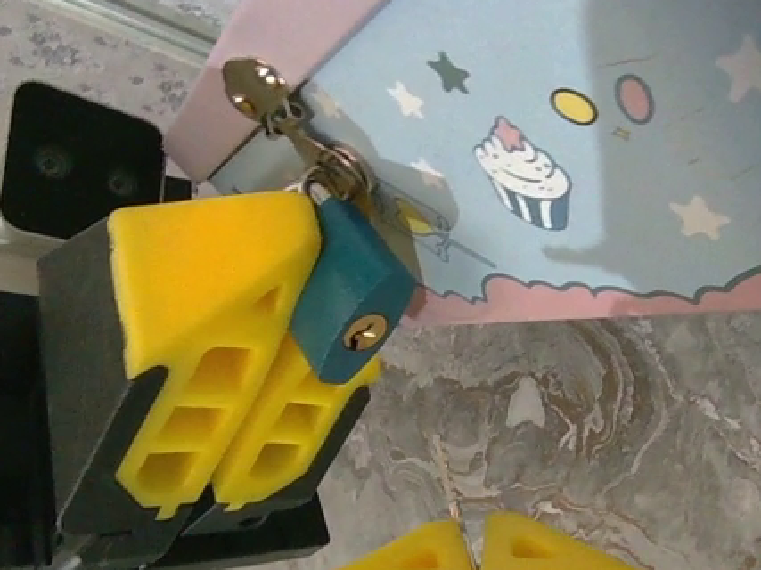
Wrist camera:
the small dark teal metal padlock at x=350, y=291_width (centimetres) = 1.9
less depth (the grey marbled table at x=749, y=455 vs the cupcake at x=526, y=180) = cupcake
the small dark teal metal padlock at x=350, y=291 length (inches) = 1.2
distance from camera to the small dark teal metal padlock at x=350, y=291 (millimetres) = 119
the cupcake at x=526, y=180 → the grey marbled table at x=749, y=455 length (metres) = 0.098
